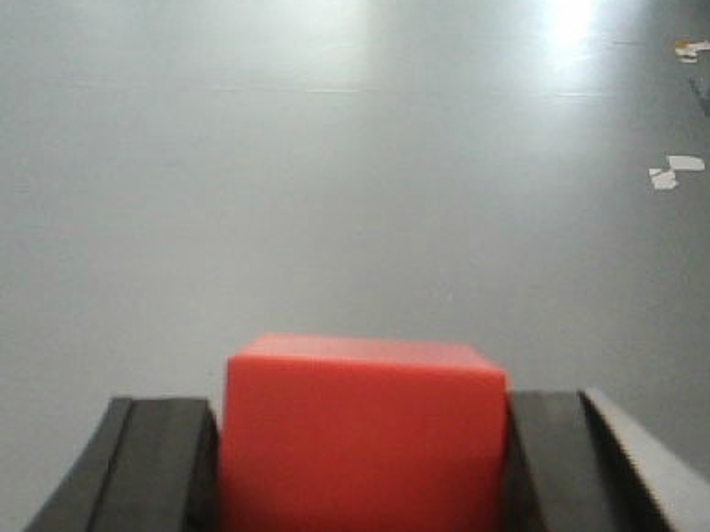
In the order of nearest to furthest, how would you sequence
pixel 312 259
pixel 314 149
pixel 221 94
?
pixel 312 259 < pixel 314 149 < pixel 221 94

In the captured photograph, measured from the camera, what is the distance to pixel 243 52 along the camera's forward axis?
2286mm

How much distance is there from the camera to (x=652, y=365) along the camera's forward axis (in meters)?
1.452

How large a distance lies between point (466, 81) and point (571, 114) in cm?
27.0

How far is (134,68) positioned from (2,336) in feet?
3.035

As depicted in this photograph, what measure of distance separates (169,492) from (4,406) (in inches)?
56.89

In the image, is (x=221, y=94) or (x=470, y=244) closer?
(x=470, y=244)

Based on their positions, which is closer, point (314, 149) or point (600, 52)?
point (314, 149)

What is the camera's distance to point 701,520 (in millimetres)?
88

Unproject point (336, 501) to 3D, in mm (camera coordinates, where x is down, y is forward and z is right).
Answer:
(27, 107, -2)

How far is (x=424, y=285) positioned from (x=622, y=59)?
0.962m

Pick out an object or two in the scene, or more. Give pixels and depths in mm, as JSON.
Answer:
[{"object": "red cube", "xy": [362, 496], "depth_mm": 107}]

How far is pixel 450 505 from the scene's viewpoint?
0.108 meters

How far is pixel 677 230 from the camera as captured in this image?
67.02 inches

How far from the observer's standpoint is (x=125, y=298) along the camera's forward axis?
160.5 centimetres

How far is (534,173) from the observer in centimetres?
185.0

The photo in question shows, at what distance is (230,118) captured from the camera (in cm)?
204.6

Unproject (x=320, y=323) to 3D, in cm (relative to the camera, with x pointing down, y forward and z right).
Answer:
(9.8, 154.8, -5.9)
